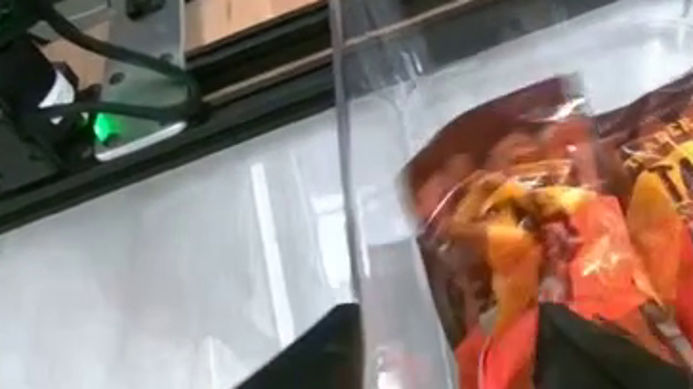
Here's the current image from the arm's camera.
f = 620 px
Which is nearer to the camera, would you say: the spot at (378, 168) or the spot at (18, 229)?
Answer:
spot at (378, 168)
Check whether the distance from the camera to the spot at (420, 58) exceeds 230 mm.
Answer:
Yes
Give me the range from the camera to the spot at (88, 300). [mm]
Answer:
287
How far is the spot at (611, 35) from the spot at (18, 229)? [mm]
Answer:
310
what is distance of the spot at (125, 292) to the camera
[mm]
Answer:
282
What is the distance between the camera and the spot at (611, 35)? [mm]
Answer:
280
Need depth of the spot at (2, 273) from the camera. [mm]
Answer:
315
